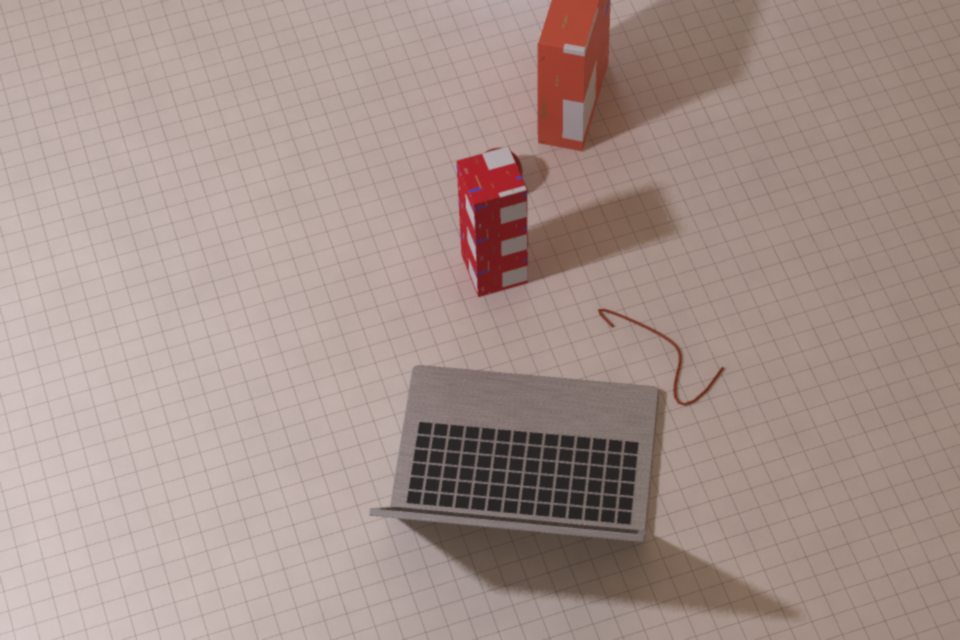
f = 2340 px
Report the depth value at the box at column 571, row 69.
290 centimeters.
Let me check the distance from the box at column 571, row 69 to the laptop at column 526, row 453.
49 centimeters.
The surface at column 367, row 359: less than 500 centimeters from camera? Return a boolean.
True
